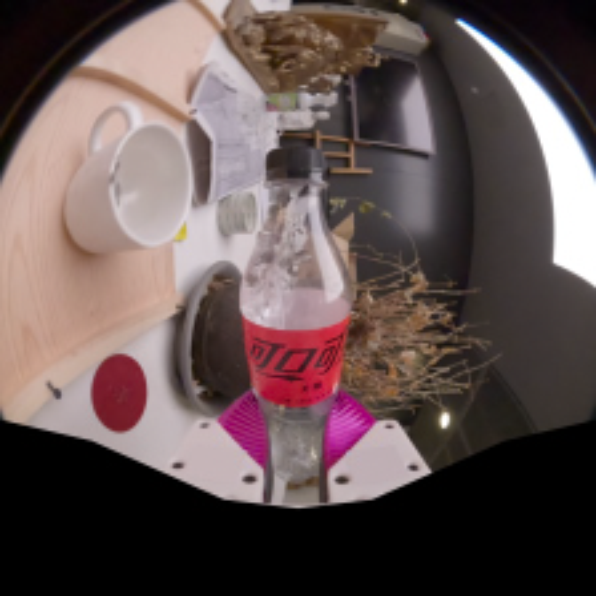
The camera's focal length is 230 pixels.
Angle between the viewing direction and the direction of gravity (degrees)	84
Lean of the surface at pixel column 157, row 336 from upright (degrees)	90
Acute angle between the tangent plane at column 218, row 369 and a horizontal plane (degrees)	80
